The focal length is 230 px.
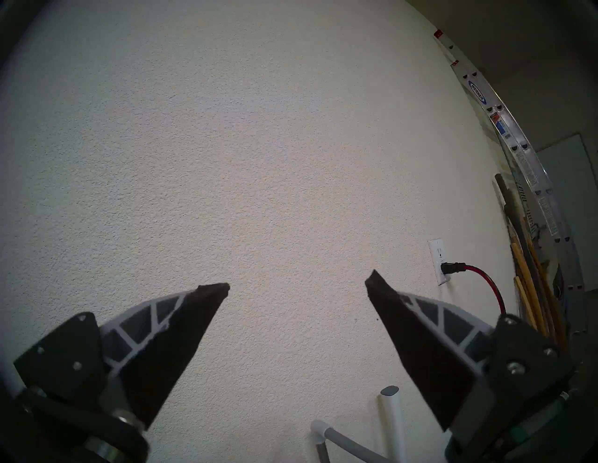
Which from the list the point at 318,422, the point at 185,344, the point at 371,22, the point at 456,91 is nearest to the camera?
the point at 185,344

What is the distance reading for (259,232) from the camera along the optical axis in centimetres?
32.6

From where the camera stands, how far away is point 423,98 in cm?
80.6

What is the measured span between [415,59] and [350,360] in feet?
4.069

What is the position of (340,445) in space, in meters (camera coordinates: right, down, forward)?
(0.048, 0.234, 0.202)

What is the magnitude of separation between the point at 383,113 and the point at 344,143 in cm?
22.7

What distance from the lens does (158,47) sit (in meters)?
0.312

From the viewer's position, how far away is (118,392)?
0.049m

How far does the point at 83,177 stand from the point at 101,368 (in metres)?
0.285

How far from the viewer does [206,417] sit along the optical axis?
228mm

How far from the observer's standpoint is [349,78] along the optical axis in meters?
0.563

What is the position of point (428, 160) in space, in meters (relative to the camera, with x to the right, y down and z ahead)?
(0.413, -0.207, 0.670)

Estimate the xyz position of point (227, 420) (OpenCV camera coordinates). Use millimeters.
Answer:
(-82, 233, 238)

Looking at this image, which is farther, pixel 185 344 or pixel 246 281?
pixel 246 281

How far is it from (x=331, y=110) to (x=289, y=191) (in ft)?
0.799

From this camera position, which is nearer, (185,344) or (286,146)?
(185,344)

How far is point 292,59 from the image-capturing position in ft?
1.527

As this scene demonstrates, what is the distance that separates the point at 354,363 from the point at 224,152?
15.34 inches

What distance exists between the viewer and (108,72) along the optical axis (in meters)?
0.263

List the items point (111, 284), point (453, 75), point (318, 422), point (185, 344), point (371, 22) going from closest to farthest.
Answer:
1. point (185, 344)
2. point (111, 284)
3. point (318, 422)
4. point (371, 22)
5. point (453, 75)

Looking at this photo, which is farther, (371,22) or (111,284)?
(371,22)

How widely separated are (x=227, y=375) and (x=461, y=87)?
1.958 meters

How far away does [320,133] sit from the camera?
1.465 ft
